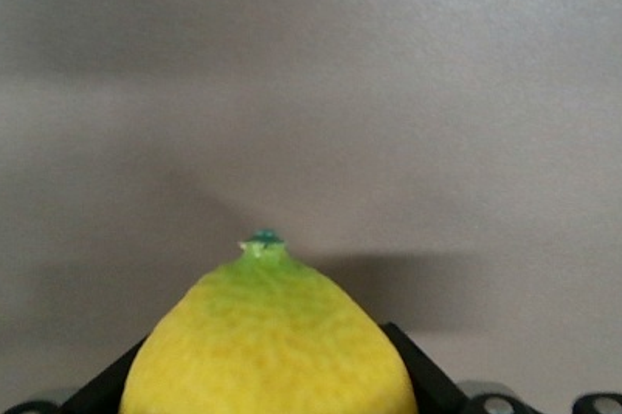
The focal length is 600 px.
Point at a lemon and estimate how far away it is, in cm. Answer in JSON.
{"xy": [264, 383], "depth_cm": 9.5}
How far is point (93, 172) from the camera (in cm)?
17.1
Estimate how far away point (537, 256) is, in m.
0.18
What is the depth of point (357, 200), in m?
0.17
